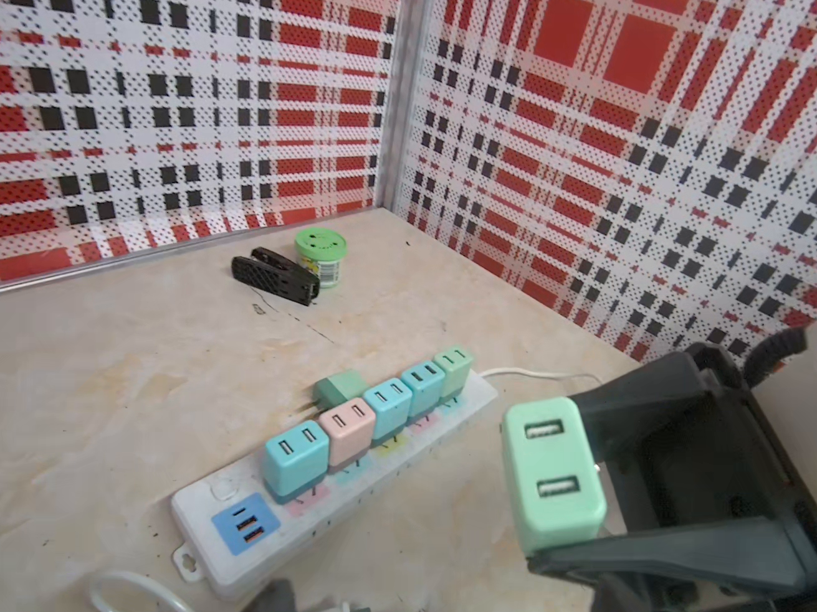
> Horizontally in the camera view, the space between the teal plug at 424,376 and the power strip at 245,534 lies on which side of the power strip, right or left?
right
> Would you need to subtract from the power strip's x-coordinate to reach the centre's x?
no
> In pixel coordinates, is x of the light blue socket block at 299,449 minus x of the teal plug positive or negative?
negative
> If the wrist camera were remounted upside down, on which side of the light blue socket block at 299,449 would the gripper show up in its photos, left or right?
left
